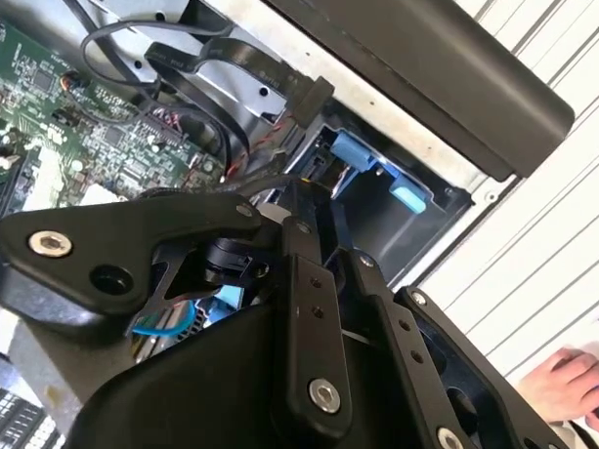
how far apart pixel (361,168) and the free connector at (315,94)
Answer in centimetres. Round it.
6 cm
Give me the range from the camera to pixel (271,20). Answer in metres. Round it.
0.13 m
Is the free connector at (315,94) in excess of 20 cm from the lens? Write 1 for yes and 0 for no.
0
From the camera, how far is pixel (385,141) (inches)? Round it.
6 in
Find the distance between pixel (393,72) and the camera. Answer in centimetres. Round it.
13 cm
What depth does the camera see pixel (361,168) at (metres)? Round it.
0.16 m
